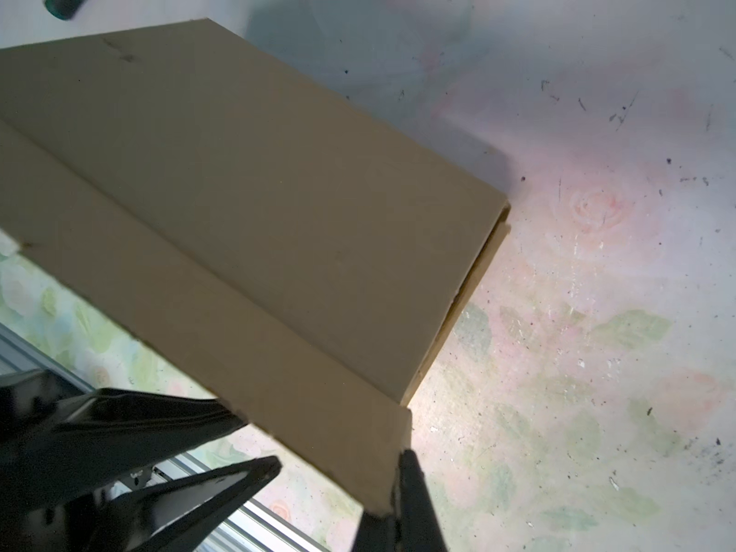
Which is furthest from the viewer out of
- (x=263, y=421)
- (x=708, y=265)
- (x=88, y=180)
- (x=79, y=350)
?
(x=79, y=350)

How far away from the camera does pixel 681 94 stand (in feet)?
0.65

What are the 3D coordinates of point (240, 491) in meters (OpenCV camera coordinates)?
(-0.058, 0.093, 0.146)

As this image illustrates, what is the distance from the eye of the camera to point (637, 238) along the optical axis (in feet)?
0.70

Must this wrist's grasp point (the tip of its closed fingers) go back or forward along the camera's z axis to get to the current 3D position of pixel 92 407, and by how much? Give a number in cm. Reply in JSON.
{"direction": "forward", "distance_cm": 4.7}

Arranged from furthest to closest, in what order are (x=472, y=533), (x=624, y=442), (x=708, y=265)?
1. (x=472, y=533)
2. (x=624, y=442)
3. (x=708, y=265)

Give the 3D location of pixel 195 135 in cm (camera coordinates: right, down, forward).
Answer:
(-6.9, -5.3, 13.5)

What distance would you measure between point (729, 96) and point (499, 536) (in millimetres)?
367

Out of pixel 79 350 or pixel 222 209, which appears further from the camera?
pixel 79 350

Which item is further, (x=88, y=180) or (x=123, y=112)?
(x=123, y=112)

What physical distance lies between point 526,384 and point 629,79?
0.737 ft

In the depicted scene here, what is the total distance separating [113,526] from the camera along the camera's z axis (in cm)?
14.4

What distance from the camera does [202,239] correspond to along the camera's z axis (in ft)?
0.34

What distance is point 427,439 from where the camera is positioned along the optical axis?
0.28 metres

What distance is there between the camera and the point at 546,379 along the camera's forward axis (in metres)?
0.24

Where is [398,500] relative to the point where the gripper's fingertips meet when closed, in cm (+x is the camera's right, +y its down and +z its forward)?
(0.0, -0.5, -2.1)

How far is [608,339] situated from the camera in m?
0.23

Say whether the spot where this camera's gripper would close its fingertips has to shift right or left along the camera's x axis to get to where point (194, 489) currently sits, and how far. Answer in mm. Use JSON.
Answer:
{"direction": "left", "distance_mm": 91}

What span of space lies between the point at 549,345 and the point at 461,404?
9.0cm

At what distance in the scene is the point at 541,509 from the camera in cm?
25.5

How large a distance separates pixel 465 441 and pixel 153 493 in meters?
0.23

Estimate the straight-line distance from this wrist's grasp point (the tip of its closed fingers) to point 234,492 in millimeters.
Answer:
95

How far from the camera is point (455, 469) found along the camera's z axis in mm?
278

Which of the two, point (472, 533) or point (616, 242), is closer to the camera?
point (616, 242)

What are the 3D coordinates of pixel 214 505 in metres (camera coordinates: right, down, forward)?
(-0.067, 0.095, 0.140)

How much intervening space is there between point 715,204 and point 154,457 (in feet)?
1.14

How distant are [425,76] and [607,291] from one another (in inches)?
8.41
